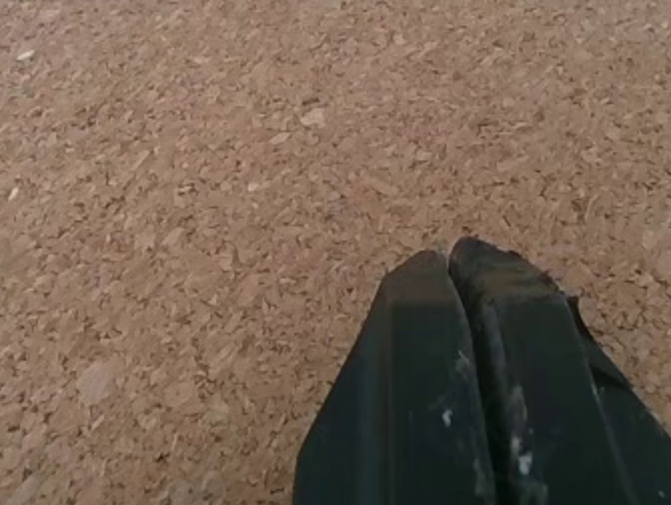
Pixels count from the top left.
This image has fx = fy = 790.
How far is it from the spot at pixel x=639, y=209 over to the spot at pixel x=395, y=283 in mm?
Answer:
47 mm
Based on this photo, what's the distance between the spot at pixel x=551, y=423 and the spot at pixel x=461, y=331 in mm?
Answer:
14 mm
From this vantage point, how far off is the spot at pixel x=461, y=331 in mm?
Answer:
74 mm
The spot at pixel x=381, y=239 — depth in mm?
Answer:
118 mm
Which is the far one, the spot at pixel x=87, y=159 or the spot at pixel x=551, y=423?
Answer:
the spot at pixel x=87, y=159
